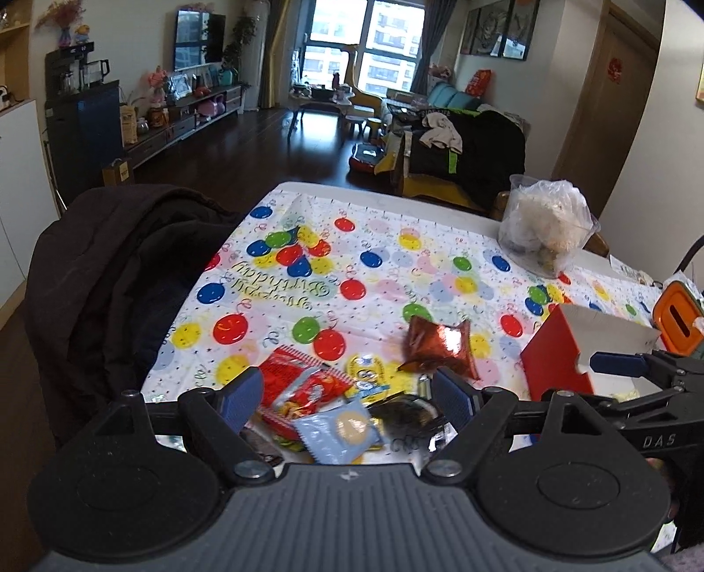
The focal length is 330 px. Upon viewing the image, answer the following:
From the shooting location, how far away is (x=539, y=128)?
1.815 metres

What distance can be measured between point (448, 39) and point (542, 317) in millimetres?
4763

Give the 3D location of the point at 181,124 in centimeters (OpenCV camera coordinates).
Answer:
(-158.2, -160.5, 254.0)

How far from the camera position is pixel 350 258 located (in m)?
0.556

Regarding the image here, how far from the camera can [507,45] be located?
203.8 cm

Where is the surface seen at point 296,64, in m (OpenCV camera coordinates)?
(-0.782, -3.422, 4.010)

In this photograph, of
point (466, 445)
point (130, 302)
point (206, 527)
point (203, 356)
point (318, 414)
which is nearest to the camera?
point (206, 527)

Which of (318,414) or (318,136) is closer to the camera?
(318,414)

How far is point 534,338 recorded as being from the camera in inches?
16.32

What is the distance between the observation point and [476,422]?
0.078 metres

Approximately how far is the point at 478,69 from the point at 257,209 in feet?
11.558

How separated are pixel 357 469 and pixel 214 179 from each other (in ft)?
8.683

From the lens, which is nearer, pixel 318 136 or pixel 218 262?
pixel 218 262

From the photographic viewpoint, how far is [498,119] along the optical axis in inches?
70.94

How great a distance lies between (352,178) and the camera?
2622 mm

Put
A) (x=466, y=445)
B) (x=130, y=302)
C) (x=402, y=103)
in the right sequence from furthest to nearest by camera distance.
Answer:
(x=402, y=103) > (x=130, y=302) > (x=466, y=445)

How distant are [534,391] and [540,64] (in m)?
2.399

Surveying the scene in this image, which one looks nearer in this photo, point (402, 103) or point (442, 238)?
point (442, 238)

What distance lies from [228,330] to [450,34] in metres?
4.991

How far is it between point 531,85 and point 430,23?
2758mm

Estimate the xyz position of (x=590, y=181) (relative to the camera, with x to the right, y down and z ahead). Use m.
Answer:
(1.892, -0.878, 1.961)

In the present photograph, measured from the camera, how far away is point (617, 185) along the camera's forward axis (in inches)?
40.78

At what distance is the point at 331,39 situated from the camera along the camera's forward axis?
3.815 m
